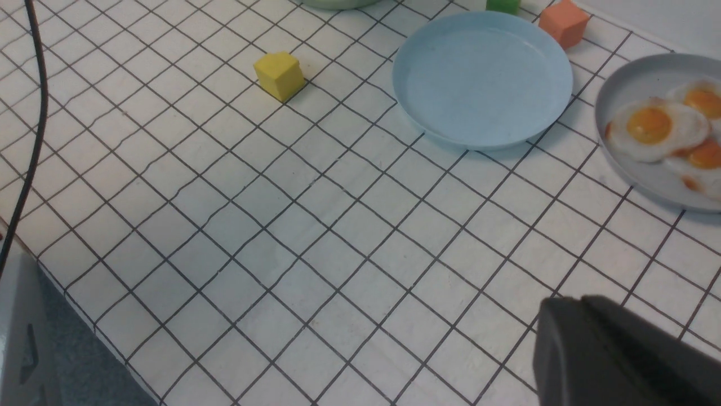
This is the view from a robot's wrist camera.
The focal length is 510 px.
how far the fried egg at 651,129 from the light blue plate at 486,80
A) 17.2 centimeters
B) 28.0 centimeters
A
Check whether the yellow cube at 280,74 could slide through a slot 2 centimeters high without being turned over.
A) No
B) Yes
A
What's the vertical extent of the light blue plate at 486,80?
1.5 centimeters
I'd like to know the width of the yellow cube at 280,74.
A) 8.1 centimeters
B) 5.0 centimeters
B
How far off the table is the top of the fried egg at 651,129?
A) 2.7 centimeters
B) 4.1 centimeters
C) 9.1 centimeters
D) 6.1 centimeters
A
